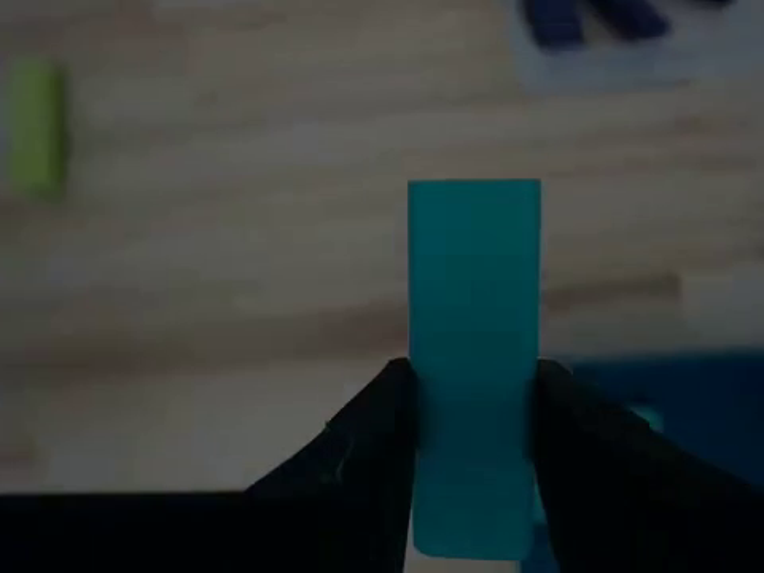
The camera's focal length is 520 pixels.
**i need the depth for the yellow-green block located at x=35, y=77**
roughly 11.8 in

